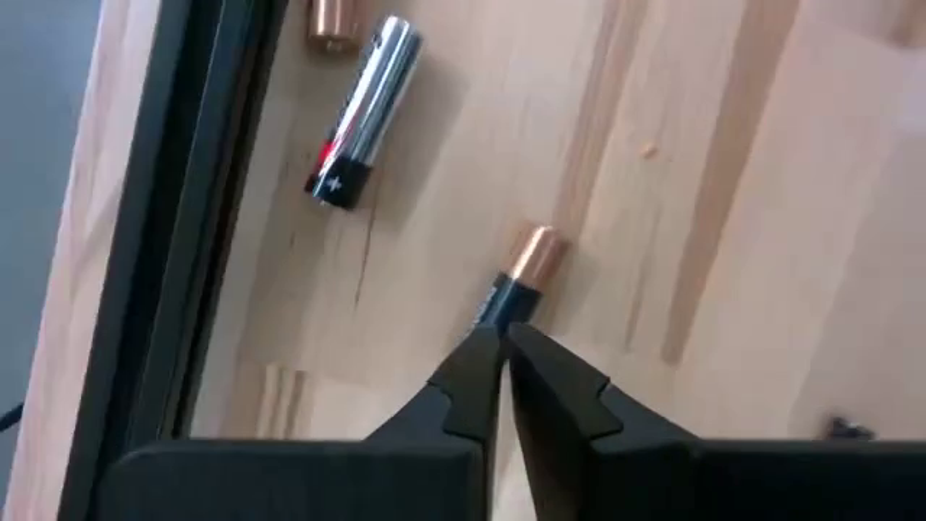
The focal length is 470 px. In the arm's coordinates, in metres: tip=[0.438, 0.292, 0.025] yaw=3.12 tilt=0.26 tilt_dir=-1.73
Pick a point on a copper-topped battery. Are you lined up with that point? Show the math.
Copper-topped battery: at (524, 277)
Going straight down, the gripper lands at: (498, 321)
Gap right in the picture ≈ 0.008 m
Gap up in the picture ≈ 0.013 m
Picture right, in the arm's axes = (cos(yaw), sin(yaw)) = (cos(3.12), sin(3.12)) = (-1.000, 0.022)
Picture up, in the arm's axes = (-sin(yaw), cos(yaw)) = (-0.022, -1.000)
Move = gap right × picture right + gap up × picture up = 0.008 × (-1.000, 0.022) + 0.013 × (-0.022, -1.000) = (-0.008, -0.013) m
Goal = tip + move = (0.438, 0.292) + (-0.008, -0.013) = (0.430, 0.279) m
Distance to move = √((-0.008)² + (-0.013)²) = 0.015 m
Lined up (within 0.02 m)? 0.015 < 0.02, so yes
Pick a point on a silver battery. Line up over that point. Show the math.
Silver battery: at (362, 107)
Going straight down, the gripper lands at: (498, 321)
Gap right in the picture ≈ -0.034 m
Gap up in the picture ≈ 0.057 m
Picture right, in the arm's axes = (cos(yaw), sin(yaw)) = (cos(3.12), sin(3.12)) = (-1.000, 0.022)
Picture up, in the arm's axes = (-sin(yaw), cos(yaw)) = (-0.022, -1.000)
Move = gap right × picture right + gap up × picture up = -0.034 × (-1.000, 0.022) + 0.057 × (-0.022, -1.000) = (0.033, -0.058) m
Goal = tip + move = (0.438, 0.292) + (0.033, -0.058) = (0.471, 0.234) m
Distance to move = √(0.033² + (-0.058)²) = 0.067 m
Lined up already (within 0.02 m)? 0.067 ≥ 0.02, so no
